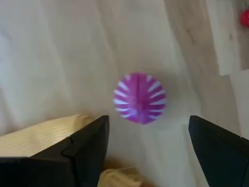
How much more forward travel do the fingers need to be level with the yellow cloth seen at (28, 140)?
0.057m
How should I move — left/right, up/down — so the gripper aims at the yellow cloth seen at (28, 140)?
0.130m to the left, 0.053m down
